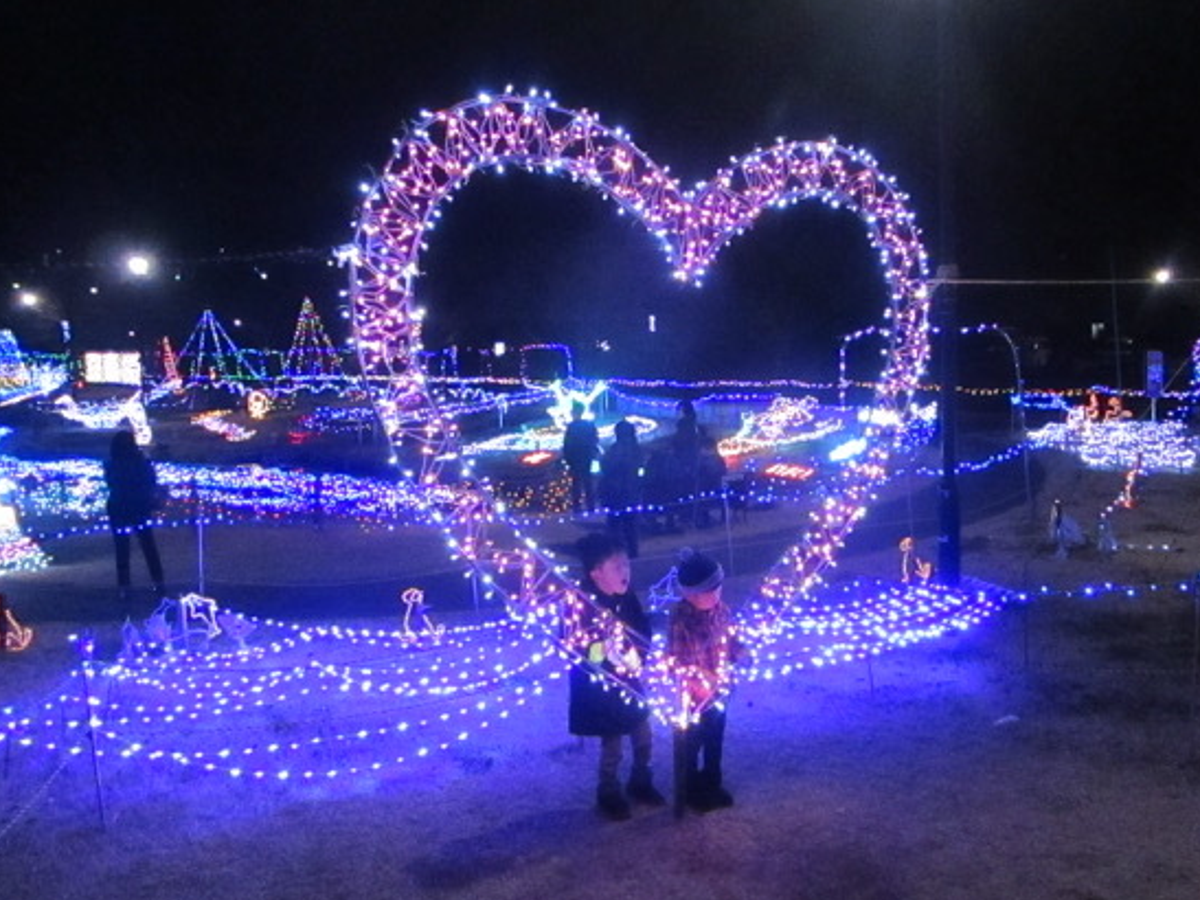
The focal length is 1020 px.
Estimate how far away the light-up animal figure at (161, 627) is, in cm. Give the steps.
Edge pixels: (163, 597), (161, 650)
Physical size ≈ 39.7 cm
Size in the image = sqrt((163 - 161)^2 + (650 - 597)^2) = 53 px
Depth = focal length * physical size / size in the image = 1020 * 39.7 / 53 = 764.0 cm
